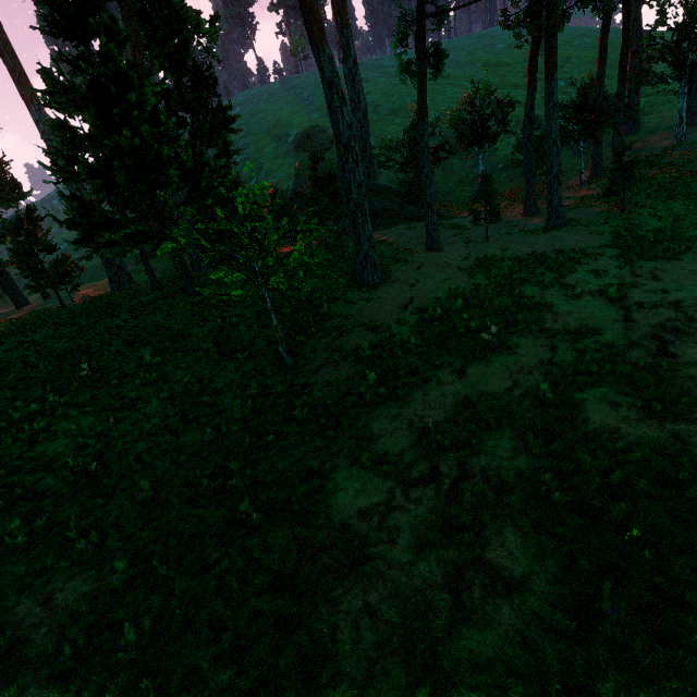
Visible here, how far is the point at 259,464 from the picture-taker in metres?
7.71

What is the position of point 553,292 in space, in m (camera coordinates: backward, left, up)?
(-12.48, -7.35, 2.01)

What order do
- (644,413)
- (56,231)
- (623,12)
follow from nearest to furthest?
(644,413)
(623,12)
(56,231)

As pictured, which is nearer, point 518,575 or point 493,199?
point 518,575

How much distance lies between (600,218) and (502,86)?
48733 millimetres

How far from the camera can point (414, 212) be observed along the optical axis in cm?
2927

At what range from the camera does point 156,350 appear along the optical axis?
43.2ft

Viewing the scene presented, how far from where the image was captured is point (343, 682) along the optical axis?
3.79m

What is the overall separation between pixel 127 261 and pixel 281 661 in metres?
50.0

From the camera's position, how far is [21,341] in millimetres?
15727

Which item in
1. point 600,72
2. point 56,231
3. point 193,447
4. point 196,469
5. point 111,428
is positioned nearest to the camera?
point 196,469

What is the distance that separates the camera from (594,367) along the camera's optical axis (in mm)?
7621

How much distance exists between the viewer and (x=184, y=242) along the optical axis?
31.3 ft

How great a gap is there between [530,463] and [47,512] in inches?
398

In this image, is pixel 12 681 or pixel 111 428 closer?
pixel 12 681

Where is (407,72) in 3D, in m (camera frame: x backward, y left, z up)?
(-18.05, -3.07, 14.30)

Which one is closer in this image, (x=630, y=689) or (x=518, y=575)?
(x=630, y=689)

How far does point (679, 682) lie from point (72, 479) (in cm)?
1102

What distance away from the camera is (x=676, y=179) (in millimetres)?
22078

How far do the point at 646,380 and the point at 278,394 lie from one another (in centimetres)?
852

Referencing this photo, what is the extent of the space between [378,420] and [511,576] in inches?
171

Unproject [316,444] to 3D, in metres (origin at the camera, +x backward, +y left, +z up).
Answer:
(-7.86, 0.72, -2.17)

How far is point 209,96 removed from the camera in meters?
29.0
